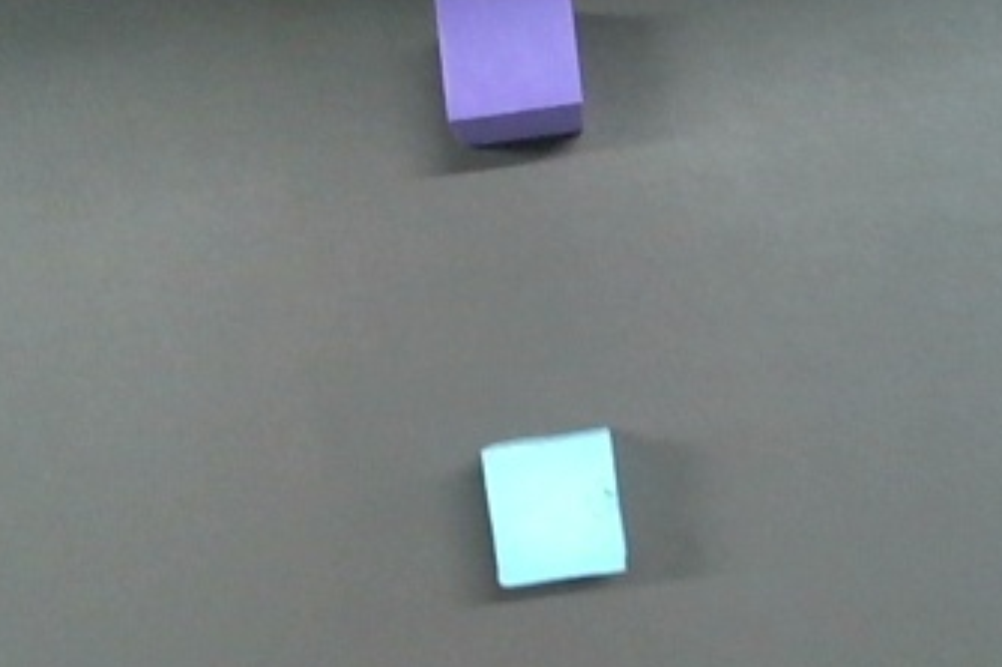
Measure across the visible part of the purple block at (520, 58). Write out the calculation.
True span ≈ 5.9 cm
Edge pixels: (444, 67), (575, 52)
Span in the image = sqrt((575 - 444)^2 + (67 - 52)^2) = 132 px
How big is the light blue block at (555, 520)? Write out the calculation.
True span ≈ 6.4 cm
Edge pixels: (544, 438), (564, 577)
Span in the image = sqrt((564 - 544)^2 + (577 - 438)^2) = 140 px
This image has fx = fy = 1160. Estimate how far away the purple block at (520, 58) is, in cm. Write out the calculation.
Distance = focal length * true span / span in the image = 1160 * 5.9 / 132 = 51.8 cm
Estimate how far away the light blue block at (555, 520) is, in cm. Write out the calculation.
Distance = focal length * true span / span in the image = 1160 * 6.4 / 140 = 53.0 cm
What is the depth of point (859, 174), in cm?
55.6
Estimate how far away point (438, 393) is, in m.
0.58
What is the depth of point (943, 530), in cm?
55.5
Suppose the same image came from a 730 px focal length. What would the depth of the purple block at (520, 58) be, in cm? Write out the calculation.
Distance = focal length * true span / span in the image = 730 * 5.9 / 132 = 32.6 cm
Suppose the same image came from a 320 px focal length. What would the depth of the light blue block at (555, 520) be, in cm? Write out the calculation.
Distance = focal length * true span / span in the image = 320 * 6.4 / 140 = 14.6 cm
